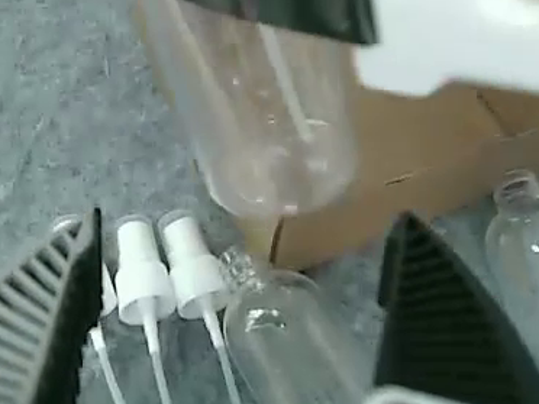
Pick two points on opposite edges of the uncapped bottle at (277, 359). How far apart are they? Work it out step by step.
True size ≈ 4.0 cm
Endpoints: (242, 378), (340, 328)
Apparent size = √((340 - 242)² + (378 - 328)²) = 110 px
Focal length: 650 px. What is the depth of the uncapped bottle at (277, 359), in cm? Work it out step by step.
Distance = focal length · true size / apparent size = 650 · 4.0 / 110 = 23.6 cm
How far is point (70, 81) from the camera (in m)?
0.312
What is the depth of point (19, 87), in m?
0.312
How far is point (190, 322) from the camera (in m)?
0.245
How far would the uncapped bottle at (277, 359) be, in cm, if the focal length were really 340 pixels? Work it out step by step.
Distance = focal length · true size / apparent size = 340 · 4.0 / 110 = 12.4 cm
